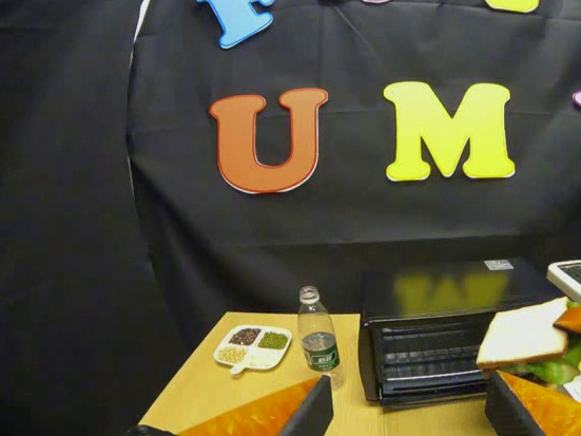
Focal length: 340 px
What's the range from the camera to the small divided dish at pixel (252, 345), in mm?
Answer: 642 mm.
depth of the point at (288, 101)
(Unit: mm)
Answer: 805 mm.
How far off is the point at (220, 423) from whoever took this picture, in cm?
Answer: 9.7 cm.
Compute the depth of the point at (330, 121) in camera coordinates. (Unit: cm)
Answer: 79.4 cm.
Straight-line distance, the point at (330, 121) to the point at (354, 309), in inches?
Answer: 21.4 in.
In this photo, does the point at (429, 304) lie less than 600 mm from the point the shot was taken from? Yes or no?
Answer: Yes.
